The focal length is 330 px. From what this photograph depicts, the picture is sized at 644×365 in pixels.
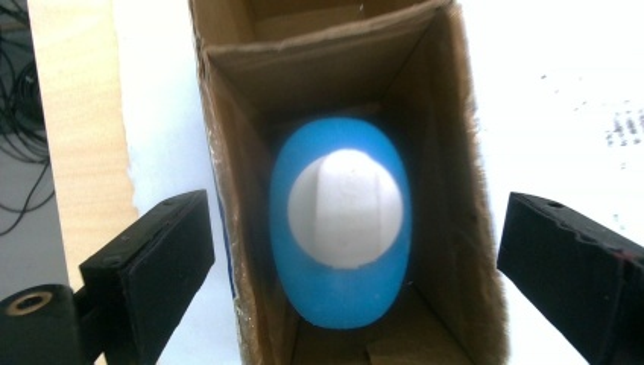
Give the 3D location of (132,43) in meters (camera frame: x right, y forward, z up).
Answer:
(-0.171, 0.296, 0.126)

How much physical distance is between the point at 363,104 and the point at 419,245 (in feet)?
0.388

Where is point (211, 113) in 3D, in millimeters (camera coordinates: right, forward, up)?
(-41, 121, 26)

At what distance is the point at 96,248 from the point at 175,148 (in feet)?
0.418

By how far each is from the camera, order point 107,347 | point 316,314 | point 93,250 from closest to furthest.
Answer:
1. point 107,347
2. point 316,314
3. point 93,250

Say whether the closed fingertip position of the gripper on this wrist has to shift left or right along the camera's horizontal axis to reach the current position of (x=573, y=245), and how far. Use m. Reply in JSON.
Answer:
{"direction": "right", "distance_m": 0.044}

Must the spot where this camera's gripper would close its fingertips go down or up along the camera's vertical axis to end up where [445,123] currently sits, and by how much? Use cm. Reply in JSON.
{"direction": "up", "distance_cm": 3.3}

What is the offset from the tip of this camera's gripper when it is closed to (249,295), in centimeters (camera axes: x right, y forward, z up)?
(-3.5, 0.2, -3.2)

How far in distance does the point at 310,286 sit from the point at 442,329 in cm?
8.6

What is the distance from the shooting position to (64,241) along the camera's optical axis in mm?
313

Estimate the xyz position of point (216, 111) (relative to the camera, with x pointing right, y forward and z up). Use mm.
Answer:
(-39, 122, 26)

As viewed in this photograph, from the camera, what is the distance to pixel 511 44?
11.24 inches

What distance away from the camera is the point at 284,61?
13.8 cm

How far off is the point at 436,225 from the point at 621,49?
10.92 inches

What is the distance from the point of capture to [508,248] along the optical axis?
0.092m

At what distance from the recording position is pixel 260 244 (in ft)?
0.469

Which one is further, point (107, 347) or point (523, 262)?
point (523, 262)

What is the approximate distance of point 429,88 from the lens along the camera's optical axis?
15.3cm

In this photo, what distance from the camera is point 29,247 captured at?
1.008m

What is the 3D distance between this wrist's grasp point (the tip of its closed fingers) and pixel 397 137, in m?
0.116

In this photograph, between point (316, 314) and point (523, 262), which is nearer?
point (523, 262)

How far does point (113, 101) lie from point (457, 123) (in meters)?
0.311

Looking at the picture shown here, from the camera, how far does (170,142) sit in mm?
291

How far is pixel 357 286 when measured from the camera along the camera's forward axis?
0.356 ft

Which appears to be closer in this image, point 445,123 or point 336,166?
point 336,166

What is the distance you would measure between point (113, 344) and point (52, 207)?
48.26 inches

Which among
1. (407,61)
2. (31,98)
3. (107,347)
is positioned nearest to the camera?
(107,347)
